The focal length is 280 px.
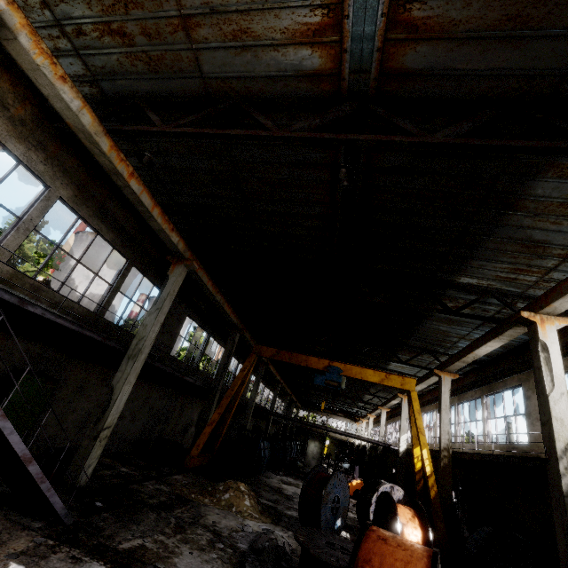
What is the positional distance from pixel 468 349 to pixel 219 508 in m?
11.9

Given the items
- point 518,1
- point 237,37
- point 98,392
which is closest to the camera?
point 518,1

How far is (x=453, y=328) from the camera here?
48.1 ft

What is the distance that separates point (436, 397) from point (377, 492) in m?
16.0

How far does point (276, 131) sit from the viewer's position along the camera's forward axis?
241 inches

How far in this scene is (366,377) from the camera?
15.8 meters

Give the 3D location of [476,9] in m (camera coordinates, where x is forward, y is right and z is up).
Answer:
(4.68, 3.17, 4.53)

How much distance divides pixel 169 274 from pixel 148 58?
6.71 m

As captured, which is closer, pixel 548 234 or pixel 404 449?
pixel 548 234

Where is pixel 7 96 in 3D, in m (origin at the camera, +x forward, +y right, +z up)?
(7.49, -7.29, 4.95)

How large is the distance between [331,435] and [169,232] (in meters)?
61.4

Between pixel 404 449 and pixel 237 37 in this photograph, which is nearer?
pixel 237 37

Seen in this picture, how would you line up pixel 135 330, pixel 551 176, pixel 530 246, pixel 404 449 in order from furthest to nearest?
pixel 135 330 > pixel 404 449 > pixel 530 246 > pixel 551 176

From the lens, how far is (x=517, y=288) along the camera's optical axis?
10.5 meters

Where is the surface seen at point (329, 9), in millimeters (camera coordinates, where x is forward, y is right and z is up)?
(5160, 830, 4991)

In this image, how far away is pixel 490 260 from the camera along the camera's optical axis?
9.63 metres

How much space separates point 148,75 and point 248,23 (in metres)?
2.99

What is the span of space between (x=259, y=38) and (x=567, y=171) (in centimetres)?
742

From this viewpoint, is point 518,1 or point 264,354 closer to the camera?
point 518,1

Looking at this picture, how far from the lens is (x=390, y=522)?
25.8ft

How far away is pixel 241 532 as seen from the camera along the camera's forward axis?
8.27 metres

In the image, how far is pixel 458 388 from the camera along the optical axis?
20.2m

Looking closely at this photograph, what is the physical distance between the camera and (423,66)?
5.53 metres
